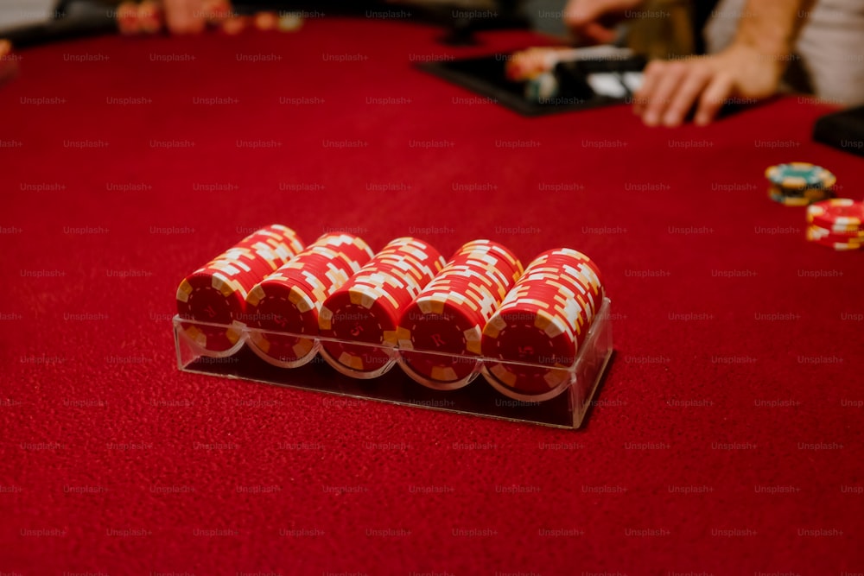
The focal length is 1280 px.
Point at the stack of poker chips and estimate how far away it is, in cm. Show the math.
Position in the image: (456, 314)
Edge pixels: (416, 380), (498, 243)
Size in the image = sqrt((498 - 416)**2 + (380 - 243)**2) = 160 px
Actual size ~ 7.6 cm
Distance = focal length * actual size / size in the image = 1280 * 7.6 / 160 = 60.8 cm
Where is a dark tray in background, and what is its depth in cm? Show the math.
Position in the image: (513, 92)
Edge pixels: (418, 65), (643, 68)
Size in the image = sqrt((643 - 418)**2 + (68 - 65)**2) = 225 px
Actual size ~ 19.2 cm
Distance = focal length * actual size / size in the image = 1280 * 19.2 / 225 = 109.2 cm
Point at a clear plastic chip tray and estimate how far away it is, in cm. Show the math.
Position in the image: (405, 388)
Edge pixels: (177, 360), (595, 388)
Size in the image = sqrt((595 - 177)**2 + (388 - 360)**2) = 419 px
Actual size ~ 20.5 cm
Distance = focal length * actual size / size in the image = 1280 * 20.5 / 419 = 62.6 cm
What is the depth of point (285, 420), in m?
0.612
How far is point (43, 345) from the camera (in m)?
0.681
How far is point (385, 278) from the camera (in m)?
0.624
